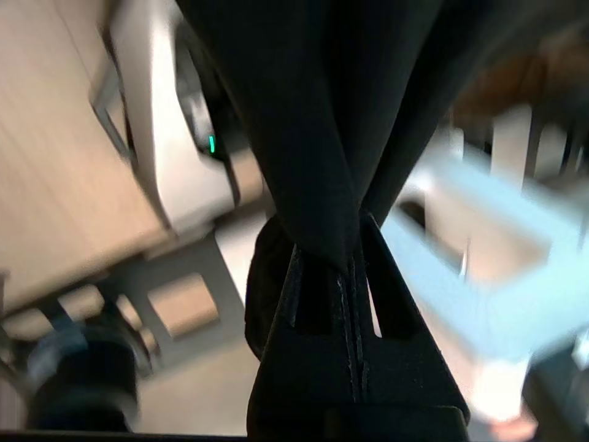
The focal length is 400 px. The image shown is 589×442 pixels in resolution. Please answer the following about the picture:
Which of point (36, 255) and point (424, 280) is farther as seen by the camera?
point (36, 255)

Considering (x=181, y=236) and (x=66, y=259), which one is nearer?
(x=181, y=236)

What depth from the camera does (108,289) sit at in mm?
372

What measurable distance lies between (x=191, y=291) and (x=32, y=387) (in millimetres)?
154

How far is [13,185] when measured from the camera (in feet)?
3.04

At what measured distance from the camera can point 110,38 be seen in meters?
0.61

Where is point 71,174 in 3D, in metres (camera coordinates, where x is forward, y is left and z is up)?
(0.964, 0.535, 0.112)

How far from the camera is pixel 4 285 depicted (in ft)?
3.62

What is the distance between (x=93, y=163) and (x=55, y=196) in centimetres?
13.1

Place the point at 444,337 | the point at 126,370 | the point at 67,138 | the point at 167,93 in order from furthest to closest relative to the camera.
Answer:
the point at 67,138 → the point at 167,93 → the point at 126,370 → the point at 444,337

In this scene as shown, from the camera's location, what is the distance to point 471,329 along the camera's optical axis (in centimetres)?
23.8

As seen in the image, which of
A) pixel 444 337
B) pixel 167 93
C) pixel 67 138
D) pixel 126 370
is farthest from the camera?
pixel 67 138

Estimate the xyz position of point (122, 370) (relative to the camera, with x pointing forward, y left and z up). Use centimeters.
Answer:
(36.2, 15.6, -13.6)

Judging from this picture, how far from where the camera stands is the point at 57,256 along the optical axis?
1110 millimetres

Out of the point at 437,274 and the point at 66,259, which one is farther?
the point at 66,259

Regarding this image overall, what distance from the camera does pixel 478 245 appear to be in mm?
349

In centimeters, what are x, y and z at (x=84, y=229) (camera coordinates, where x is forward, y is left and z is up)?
(108.2, 56.6, -2.4)

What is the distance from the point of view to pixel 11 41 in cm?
74.6

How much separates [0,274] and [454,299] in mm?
1220

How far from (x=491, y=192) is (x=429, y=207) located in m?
0.07

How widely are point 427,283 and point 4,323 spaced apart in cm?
36.6

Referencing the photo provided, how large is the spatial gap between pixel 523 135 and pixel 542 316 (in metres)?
0.31

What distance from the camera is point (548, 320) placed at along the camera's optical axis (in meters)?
0.23
